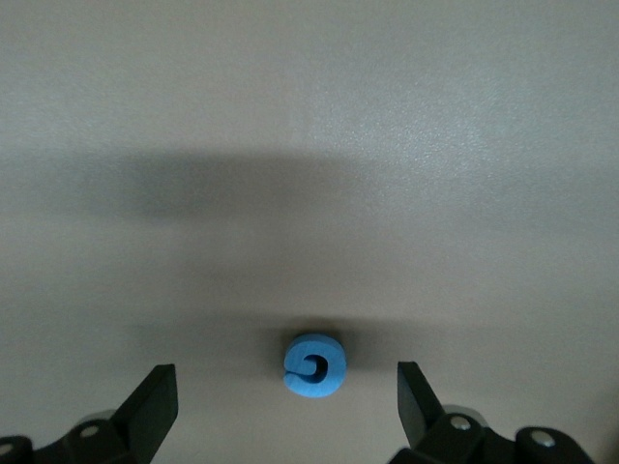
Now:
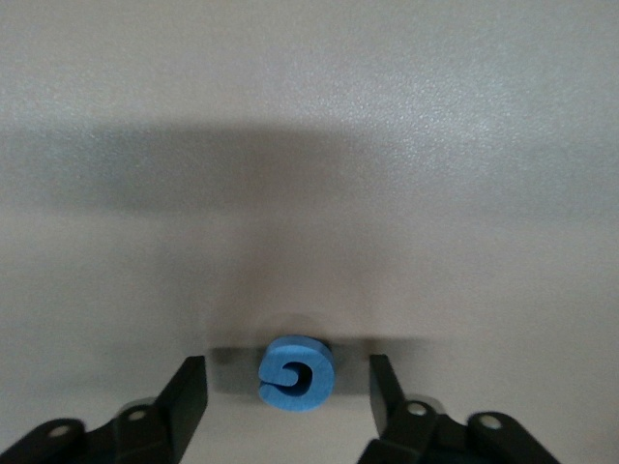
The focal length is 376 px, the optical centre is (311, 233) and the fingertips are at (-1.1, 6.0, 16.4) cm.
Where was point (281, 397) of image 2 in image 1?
[302, 384]
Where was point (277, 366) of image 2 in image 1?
[299, 358]
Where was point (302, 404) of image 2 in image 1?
[319, 390]
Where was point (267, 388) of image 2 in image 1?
[290, 376]
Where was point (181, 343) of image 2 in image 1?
[200, 329]
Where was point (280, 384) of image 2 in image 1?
[302, 373]
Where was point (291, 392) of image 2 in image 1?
[310, 380]
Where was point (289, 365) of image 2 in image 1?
[309, 358]
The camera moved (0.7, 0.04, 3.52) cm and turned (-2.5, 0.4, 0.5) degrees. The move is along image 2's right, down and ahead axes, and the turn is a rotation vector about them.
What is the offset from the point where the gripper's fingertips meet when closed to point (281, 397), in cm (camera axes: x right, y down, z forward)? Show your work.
Same point in image 1: (302, 384)
Lens distortion: small
With the camera's turn undone = (302, 384) rotated by (2.5, -0.4, -0.5) degrees = (301, 365)
Disparity in y = 365 - 397 = -32 px
Pixels from centre = 365 - 233 = 132 px
Depth = (focal length × move down - pixels from centre × move ahead) / disparity = (376 × 0.04 - 132 × 3.52) / (-32) = (15.04 - 464.64) / (-32) = -449.6 / (-32) = 14.1 cm
Right of the camera = (x - centre x) × depth / focal length = (281 - 311) × 14.1 / 376 = -1.1 cm
Down from the camera = (y - centre y) × depth / focal length = (397 - 233) × 14.1 / 376 = 6.2 cm
Offset = (right, down, depth) - fingertips = (-1.1, 6.2, 14.1) - (-1.1, 6.0, 16.4) = (0.0, 0.2, -2.3) cm
Between the fingers? yes
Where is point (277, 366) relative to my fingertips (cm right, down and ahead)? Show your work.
Same point in image 1: (299, 358)
Lens distortion: small
With the camera's turn undone = (299, 358) rotated by (2.5, -0.4, -0.5) degrees = (298, 340)
Disparity in y = 340 - 366 = -26 px
Pixels from centre = 340 - 233 = 107 px
Depth = (focal length × move down - pixels from centre × move ahead) / disparity = (376 × 0.04 - 107 × 3.52) / (-26) = (15.04 - 376.64) / (-26) = -361.6 / (-26) = 13.9 cm
Right of the camera = (x - centre x) × depth / focal length = (277 - 311) × 13.9 / 376 = -1.3 cm
Down from the camera = (y - centre y) × depth / focal length = (366 - 233) × 13.9 / 376 = 4.9 cm
Offset = (right, down, depth) - fingertips = (-1.3, 4.9, 13.9) - (-1.1, 6.0, 16.4) = (-0.2, -1.1, -2.5) cm
Between the fingers? maybe
